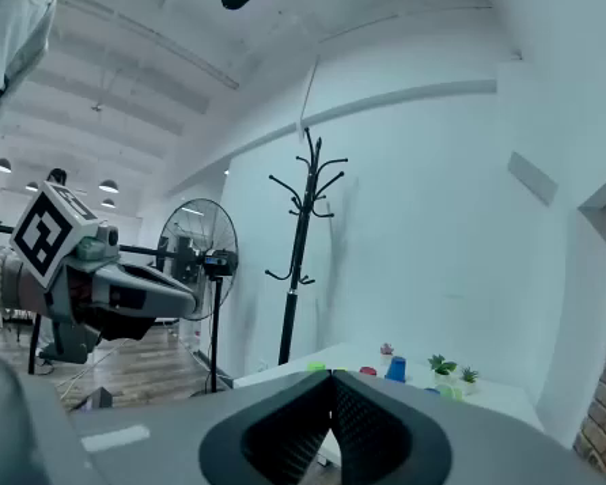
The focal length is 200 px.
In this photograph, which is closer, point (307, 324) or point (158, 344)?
point (307, 324)

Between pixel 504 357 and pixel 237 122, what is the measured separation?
2.921m

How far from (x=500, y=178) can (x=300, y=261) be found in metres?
0.943

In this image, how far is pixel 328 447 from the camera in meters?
0.275

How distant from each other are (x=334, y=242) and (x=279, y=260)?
0.422 meters

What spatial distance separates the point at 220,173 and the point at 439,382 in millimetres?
2767

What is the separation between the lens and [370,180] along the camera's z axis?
102.2 cm

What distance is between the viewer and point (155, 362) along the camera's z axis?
161.2 centimetres

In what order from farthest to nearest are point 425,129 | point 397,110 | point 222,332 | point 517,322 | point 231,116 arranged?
point 231,116
point 222,332
point 397,110
point 425,129
point 517,322

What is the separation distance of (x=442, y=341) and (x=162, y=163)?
496.4 cm

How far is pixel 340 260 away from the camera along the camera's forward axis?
1033mm

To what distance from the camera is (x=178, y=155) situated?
12.336ft

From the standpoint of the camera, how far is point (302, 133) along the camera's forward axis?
1451 mm

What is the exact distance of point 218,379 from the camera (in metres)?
1.510

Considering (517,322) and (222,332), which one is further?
(222,332)

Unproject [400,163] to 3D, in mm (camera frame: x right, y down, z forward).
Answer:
(467, -403, 932)

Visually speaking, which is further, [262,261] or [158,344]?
[158,344]

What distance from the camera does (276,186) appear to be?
4.983 ft

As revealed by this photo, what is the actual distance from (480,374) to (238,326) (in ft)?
5.063

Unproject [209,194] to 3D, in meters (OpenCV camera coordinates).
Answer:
(-1.177, -0.612, 2.564)

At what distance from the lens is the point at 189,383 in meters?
1.397

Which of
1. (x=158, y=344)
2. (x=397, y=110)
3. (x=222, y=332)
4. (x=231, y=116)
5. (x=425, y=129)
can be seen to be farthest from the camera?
(x=231, y=116)

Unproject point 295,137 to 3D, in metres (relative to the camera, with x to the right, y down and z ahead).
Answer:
(-0.070, -0.792, 1.516)
